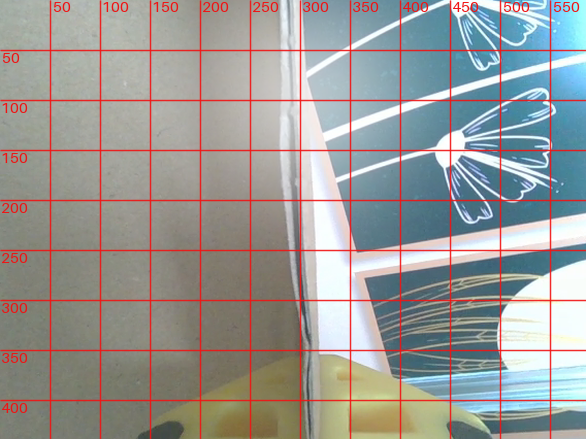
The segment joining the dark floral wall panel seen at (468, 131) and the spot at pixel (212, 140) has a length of 40 centimetres.
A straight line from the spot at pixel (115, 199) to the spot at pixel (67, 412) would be 6 centimetres long.
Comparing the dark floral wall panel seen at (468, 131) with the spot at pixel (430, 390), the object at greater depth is the spot at pixel (430, 390).
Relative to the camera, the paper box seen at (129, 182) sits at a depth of 11 centimetres.
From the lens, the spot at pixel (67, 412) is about 12 centimetres away.
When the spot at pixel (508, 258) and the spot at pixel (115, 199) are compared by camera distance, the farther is the spot at pixel (508, 258).
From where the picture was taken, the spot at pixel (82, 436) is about 12 centimetres away.
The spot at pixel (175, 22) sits 11 centimetres from the camera.
